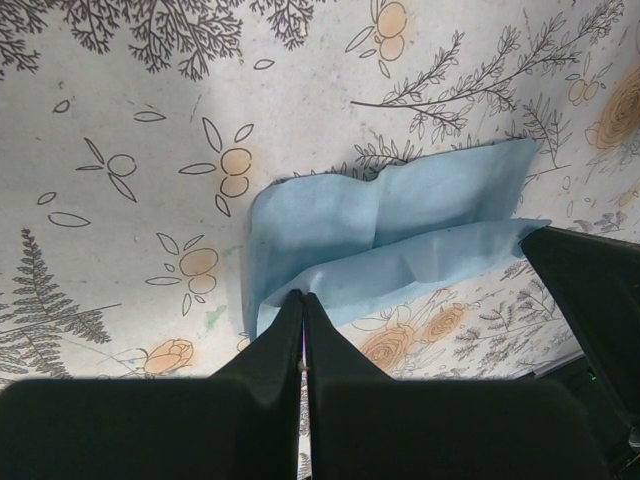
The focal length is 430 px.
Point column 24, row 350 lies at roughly 13 centimeters from the camera.
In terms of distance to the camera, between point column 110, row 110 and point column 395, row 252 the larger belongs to point column 395, row 252.
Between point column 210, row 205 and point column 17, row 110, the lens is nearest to point column 17, row 110.
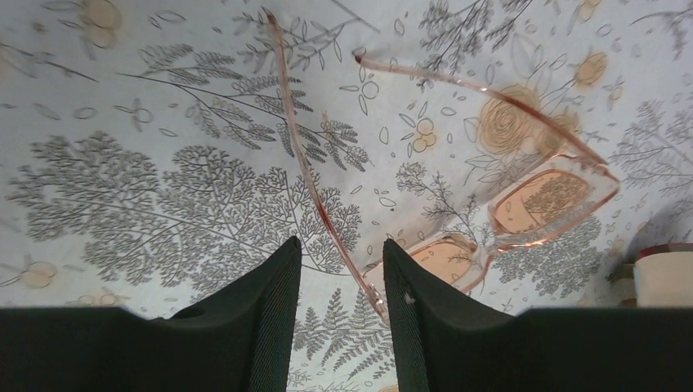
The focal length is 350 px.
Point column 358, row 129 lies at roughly 17 centimeters from the camera.
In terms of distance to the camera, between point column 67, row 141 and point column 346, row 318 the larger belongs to point column 346, row 318.
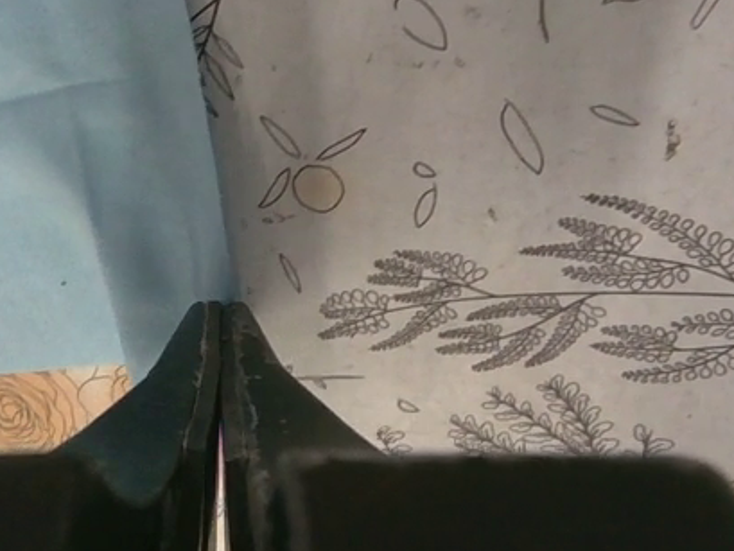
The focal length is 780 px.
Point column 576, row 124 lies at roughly 13 centimeters from the camera.
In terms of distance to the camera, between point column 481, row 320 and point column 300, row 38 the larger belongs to point column 481, row 320.
